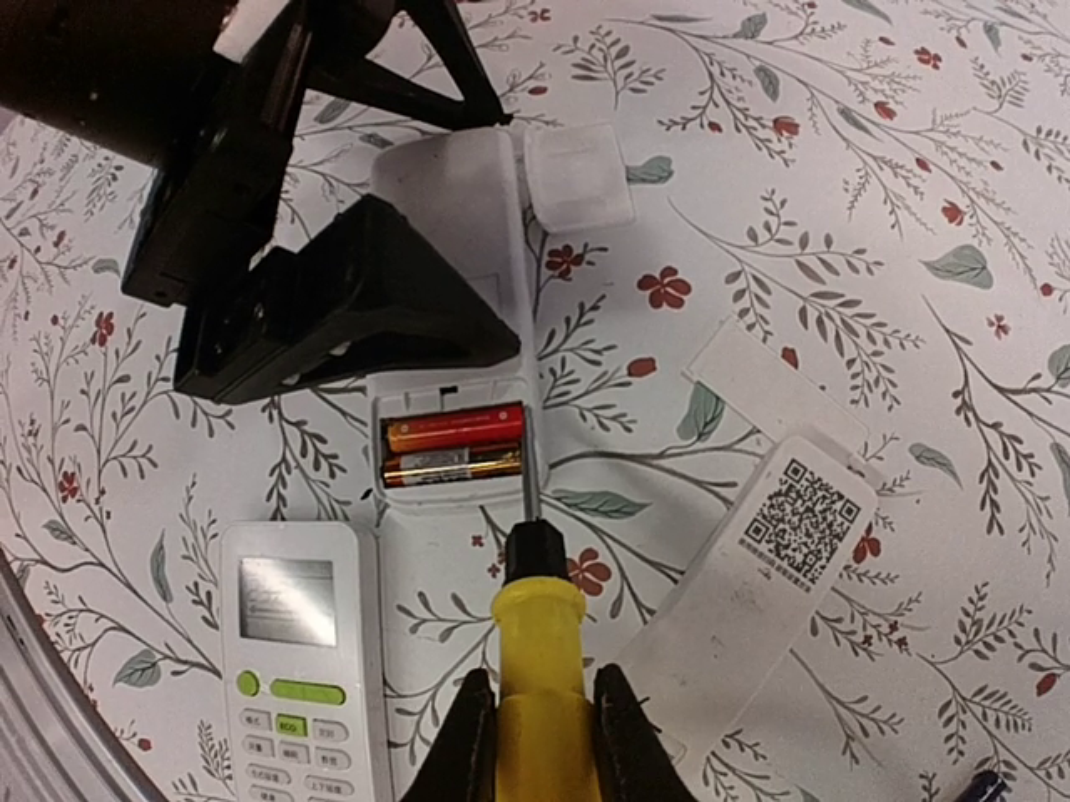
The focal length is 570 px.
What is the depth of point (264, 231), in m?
0.10
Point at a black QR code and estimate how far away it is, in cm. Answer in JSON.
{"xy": [805, 518], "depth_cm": 14.1}
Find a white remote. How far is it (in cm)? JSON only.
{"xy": [303, 634], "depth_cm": 15.6}
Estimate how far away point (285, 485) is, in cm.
18.6
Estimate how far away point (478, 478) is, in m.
0.17
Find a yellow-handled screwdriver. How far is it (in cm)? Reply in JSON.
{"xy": [544, 709], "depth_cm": 7.8}
